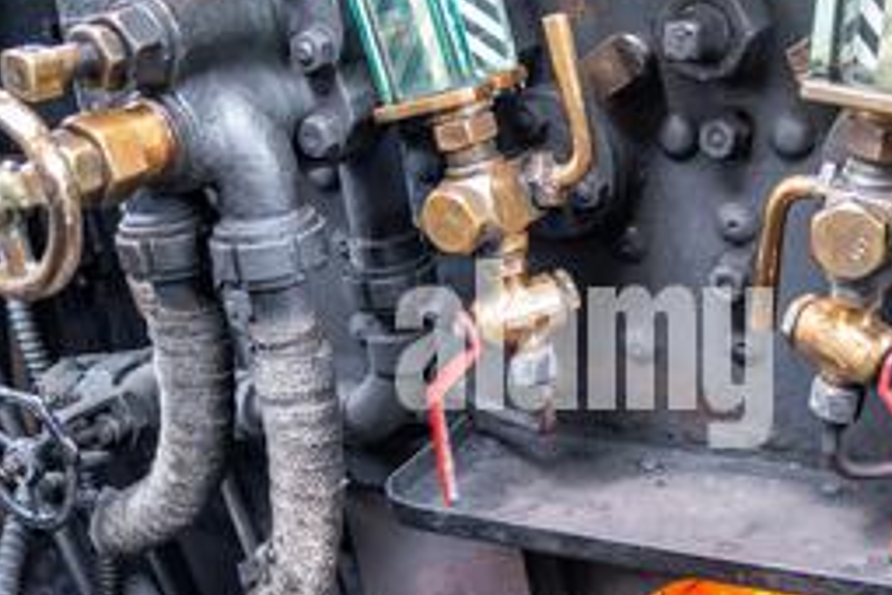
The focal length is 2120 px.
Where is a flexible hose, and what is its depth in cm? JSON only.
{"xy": [292, 530], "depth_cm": 172.7}
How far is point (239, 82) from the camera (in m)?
1.61
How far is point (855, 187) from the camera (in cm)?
149.9
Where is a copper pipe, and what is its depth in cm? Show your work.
Position in the image: (568, 103)
Opposite edges: (561, 15), (578, 183)
Size in pixels = sqrt((578 - 561)^2 + (183 - 15)^2) = 169 px
Real size ≈ 12.7 cm
Depth = focal length * real size / size in pixels = 2120 * 12.7 / 169 = 159.3 cm
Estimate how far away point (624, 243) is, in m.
1.75
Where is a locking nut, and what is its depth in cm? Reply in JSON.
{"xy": [715, 26], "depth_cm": 159.3}
